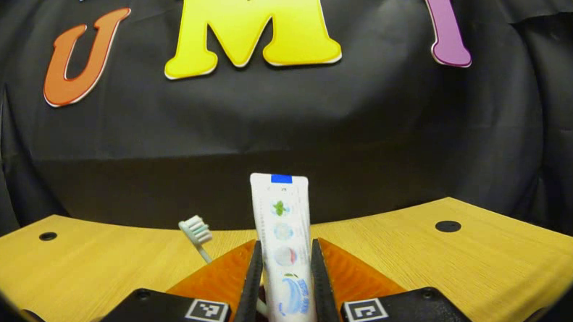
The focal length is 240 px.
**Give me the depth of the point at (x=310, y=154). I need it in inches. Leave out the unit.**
15.4

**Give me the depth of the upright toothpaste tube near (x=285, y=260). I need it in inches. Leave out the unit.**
4.8

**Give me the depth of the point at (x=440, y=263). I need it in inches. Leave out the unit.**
9.3

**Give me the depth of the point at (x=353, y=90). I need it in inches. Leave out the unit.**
15.1

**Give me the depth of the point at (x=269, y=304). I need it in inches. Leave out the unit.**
4.4

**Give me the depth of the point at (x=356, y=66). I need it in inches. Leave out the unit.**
15.0

